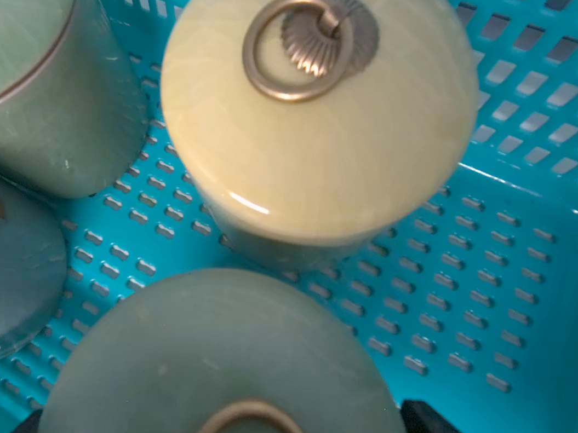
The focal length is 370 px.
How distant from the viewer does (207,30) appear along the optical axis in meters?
0.094

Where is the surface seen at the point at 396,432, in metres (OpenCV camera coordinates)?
(0.019, 0.037, 0.073)

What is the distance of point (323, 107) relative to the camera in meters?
0.087

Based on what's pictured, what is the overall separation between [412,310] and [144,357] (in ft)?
0.455

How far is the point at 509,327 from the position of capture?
0.180 m

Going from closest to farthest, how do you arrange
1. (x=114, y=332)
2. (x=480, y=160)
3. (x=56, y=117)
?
(x=114, y=332) < (x=56, y=117) < (x=480, y=160)

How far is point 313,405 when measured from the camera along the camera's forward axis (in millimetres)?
67

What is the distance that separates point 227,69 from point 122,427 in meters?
0.075

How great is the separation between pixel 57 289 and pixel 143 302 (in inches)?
4.53

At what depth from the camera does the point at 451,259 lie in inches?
7.25

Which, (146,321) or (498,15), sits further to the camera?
(498,15)

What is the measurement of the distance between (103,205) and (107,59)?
0.235 ft

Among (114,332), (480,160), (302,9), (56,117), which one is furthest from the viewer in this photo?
(480,160)

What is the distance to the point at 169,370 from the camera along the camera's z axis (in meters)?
0.063

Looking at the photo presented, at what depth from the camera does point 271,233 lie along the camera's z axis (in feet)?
0.291

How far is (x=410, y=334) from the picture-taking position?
0.175m

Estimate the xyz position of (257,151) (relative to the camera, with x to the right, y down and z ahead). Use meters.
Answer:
(-0.008, -0.014, 0.085)

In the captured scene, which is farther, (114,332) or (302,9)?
(302,9)

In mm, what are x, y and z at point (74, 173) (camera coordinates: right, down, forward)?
(-92, -17, 143)

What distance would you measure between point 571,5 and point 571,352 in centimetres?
12.6

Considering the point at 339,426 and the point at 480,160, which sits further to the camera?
the point at 480,160

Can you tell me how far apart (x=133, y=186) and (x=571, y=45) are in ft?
0.580

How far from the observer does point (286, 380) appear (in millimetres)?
67
